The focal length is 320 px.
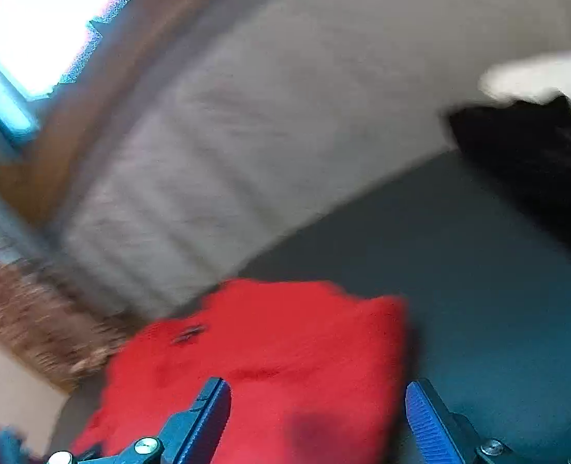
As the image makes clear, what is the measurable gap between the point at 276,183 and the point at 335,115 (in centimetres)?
13.5

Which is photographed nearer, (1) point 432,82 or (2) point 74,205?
(1) point 432,82

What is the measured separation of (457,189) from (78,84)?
554 mm

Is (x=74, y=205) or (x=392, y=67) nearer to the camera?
(x=392, y=67)

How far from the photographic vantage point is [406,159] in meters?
0.418

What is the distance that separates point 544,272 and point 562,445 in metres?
0.101

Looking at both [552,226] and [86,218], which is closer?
[552,226]

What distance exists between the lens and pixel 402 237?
24.1 centimetres

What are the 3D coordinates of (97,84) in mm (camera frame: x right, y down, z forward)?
(-301, -250, 407)

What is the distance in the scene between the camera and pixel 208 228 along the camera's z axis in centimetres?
54.3

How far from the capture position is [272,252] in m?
0.361

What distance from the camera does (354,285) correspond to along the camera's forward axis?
239 millimetres

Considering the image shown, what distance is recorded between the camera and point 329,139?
423mm

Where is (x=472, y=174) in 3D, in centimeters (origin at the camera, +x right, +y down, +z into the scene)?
(15.9, -5.7, 23.9)

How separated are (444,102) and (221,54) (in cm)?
30.2

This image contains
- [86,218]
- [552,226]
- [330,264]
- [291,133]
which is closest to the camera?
[552,226]

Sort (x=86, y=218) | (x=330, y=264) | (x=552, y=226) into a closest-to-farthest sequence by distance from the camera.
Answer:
(x=552, y=226) → (x=330, y=264) → (x=86, y=218)

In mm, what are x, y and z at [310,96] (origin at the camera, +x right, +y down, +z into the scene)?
(29, -181, 393)

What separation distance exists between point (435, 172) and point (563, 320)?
19.1 centimetres

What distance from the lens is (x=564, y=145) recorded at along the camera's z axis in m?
0.138

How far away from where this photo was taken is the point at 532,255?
15.1cm

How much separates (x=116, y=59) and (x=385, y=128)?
16.23 inches

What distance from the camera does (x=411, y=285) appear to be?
7.95 inches
